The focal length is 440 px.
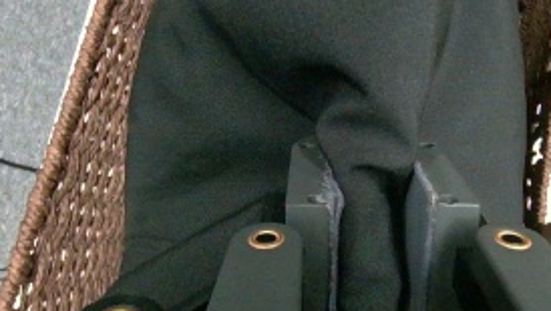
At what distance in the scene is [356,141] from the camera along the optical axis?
0.085 m

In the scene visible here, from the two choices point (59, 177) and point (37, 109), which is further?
point (37, 109)

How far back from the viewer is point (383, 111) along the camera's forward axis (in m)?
0.084

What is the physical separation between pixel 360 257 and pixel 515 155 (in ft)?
0.267

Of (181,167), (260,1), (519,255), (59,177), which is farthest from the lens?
(59,177)

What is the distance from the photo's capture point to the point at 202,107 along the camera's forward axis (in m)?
0.119

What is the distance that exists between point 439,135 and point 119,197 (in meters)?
0.240

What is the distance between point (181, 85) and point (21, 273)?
15.9 cm

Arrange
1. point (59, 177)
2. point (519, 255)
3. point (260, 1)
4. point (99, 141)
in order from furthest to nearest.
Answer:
point (99, 141) > point (59, 177) > point (260, 1) > point (519, 255)

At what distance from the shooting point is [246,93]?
0.112m

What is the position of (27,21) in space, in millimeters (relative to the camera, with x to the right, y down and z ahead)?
(-658, -362, 1229)

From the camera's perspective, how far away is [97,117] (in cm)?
25.9

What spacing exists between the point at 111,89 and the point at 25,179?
104.2 centimetres

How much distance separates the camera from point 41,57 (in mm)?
1203

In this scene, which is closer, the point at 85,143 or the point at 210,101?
the point at 210,101

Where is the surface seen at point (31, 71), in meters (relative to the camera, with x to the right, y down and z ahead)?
(-0.631, -0.222, 1.202)

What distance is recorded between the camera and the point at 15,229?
45.22 inches

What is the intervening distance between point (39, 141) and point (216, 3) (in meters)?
1.204

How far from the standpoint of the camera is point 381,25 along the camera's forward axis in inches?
3.40

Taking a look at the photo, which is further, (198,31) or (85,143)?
(85,143)

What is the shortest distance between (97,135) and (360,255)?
21.9 centimetres

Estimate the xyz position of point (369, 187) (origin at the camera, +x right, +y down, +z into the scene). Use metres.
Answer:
(0.018, 0.006, 0.083)

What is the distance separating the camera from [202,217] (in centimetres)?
11.3
